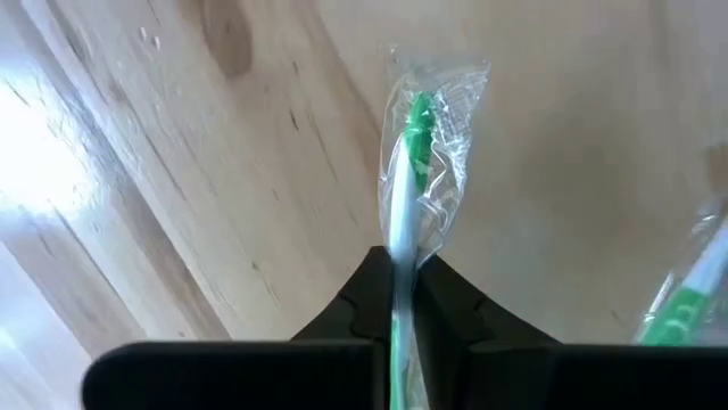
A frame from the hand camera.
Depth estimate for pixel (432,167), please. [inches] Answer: 3.7
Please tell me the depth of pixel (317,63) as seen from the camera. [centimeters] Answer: 11.7
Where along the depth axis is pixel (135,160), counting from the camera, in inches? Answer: 5.5
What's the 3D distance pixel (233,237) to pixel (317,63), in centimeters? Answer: 7.4
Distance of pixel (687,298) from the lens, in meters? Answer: 0.119
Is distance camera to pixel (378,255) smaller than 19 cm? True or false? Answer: true
